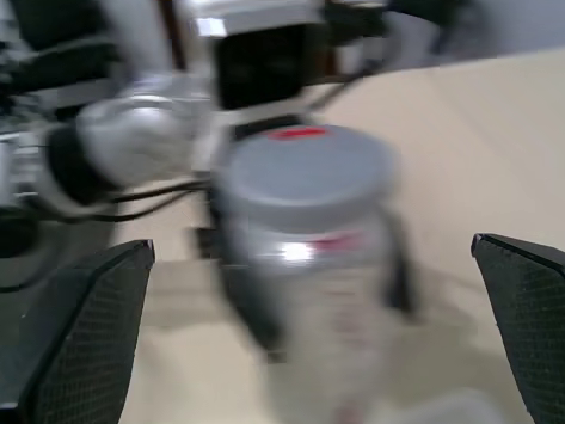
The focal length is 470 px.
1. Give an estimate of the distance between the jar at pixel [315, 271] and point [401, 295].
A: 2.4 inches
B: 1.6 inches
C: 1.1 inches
B
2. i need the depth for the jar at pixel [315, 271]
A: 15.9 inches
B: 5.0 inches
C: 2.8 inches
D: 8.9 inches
B
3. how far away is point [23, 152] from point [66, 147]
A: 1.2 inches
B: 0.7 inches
A
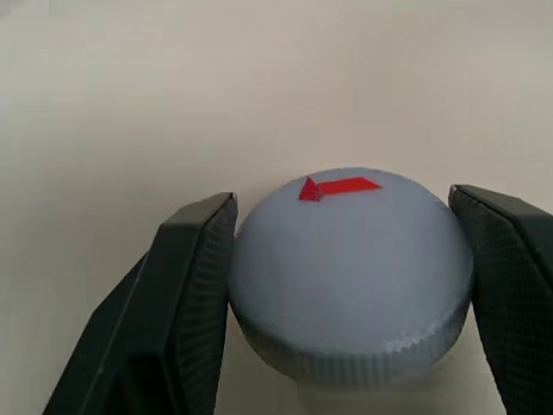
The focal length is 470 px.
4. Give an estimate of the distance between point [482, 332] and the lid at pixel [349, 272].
1.0 inches
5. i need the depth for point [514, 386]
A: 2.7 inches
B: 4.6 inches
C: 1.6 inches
A
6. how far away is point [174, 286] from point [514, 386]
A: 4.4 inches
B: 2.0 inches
B
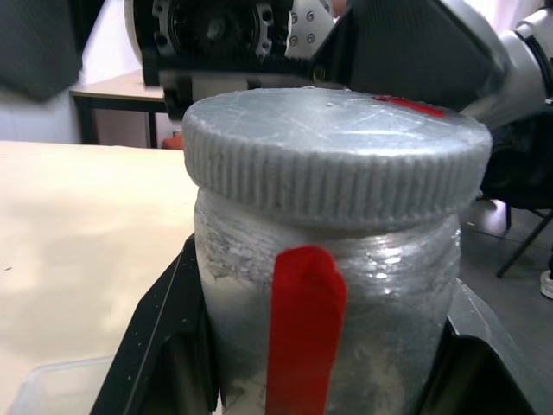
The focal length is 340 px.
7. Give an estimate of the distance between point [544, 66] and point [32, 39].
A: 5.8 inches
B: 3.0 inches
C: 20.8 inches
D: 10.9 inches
D
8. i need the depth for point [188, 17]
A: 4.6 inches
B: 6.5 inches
A
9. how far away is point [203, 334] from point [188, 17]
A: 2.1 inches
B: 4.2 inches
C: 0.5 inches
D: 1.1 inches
B
